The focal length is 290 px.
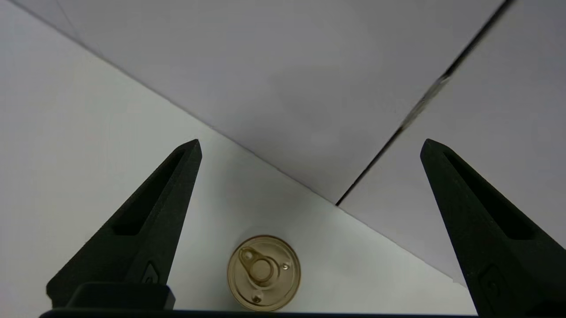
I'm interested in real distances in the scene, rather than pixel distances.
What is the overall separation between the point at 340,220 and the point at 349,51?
0.20 metres

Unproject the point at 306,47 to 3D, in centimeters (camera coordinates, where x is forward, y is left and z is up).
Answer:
(19.5, -1.4, 7.7)

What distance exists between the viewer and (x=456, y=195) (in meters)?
0.09

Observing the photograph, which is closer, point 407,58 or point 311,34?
point 407,58

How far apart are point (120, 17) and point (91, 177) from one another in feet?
0.57

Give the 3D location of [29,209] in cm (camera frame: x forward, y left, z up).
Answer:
(29.2, 26.3, -5.0)

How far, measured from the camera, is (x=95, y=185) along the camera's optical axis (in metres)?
0.31

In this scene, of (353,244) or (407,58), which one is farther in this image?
(353,244)

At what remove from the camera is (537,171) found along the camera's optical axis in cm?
16.8

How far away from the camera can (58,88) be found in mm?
366

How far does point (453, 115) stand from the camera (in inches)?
6.74

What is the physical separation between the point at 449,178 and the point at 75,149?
0.38 metres

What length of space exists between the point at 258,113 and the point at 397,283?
0.23m

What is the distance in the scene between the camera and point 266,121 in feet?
0.94

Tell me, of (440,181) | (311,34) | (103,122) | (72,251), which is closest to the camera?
(440,181)

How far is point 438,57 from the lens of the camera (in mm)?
152

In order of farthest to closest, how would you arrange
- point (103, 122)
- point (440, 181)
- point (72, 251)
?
point (103, 122), point (72, 251), point (440, 181)

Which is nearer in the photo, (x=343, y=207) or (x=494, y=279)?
(x=494, y=279)

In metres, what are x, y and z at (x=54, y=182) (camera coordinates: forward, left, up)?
(0.308, 0.250, -0.024)

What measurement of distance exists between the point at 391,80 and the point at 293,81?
3.04 inches

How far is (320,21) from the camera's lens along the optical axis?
0.572 ft

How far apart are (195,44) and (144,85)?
16.6 centimetres

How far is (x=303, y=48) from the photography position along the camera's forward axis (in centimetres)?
19.7
